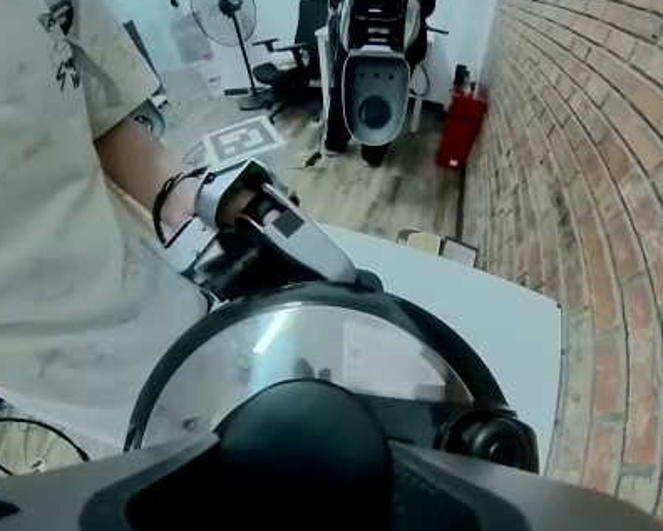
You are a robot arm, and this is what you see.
Is the surface at (397, 144) farther from the camera than the surface at (221, 103)? True or false?

False

quick check: the surface at (467, 215) or the surface at (310, 94) closer to cam?

The surface at (467, 215)

Is the surface at (166, 213) out past 10 cm from the camera? True or false?

True

I want to know how far the surface at (278, 164) is from the camera. [centimetres] Roughly is fine.

21 cm

How far is the surface at (273, 190) from where the picture was taken? [centimetres] Roughly is fine.

19 cm

Measure how far the surface at (166, 213) and the surface at (278, 164) are from each other. [centimetres] Roughly is fine.

12 cm

